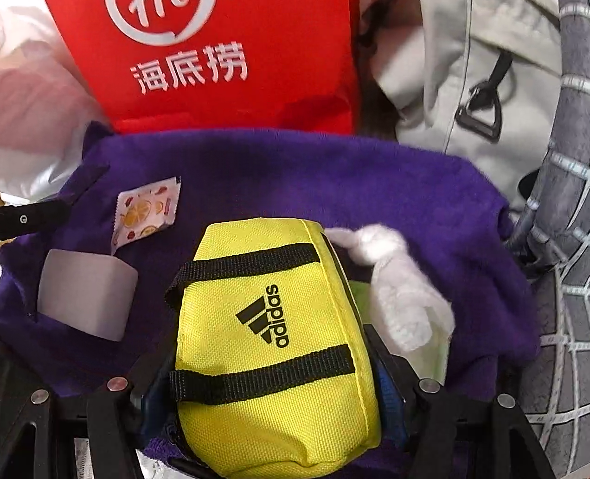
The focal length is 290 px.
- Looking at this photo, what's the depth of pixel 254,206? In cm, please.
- Looks like 20cm.
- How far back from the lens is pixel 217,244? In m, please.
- Maybe 0.12m.
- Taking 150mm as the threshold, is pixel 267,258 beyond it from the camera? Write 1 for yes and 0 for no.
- 0
